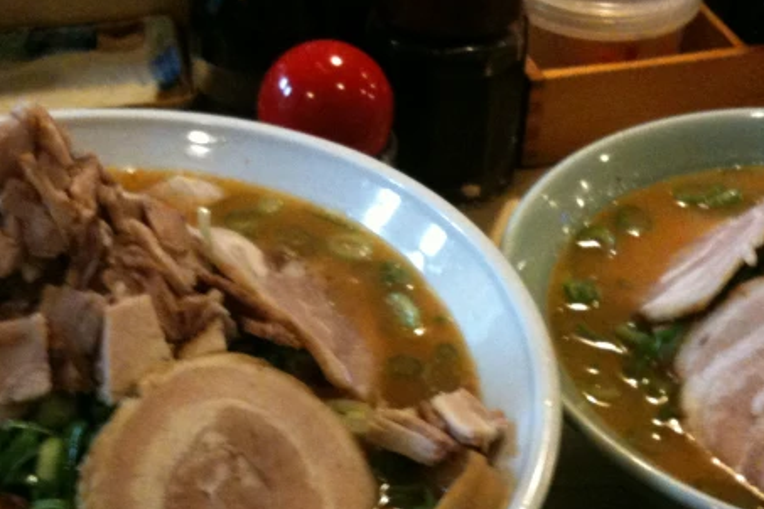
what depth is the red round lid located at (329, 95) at around 55.5 cm
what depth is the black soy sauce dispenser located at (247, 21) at around 59.0 cm
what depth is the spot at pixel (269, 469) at around 42.4 cm
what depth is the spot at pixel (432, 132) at around 58.9 cm
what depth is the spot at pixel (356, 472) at around 43.7 cm
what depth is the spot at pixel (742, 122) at around 57.7 cm
